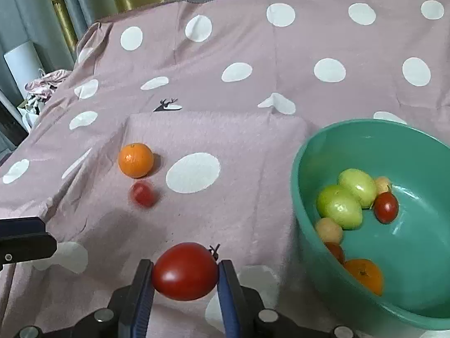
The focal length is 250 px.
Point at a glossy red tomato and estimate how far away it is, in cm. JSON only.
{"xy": [184, 271], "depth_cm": 10.7}
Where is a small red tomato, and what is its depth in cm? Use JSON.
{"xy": [386, 207], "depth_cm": 18.8}
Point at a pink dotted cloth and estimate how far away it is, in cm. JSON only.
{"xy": [269, 57], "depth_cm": 46.5}
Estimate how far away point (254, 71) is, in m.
0.468
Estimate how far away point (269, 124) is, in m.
0.308
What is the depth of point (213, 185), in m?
0.290
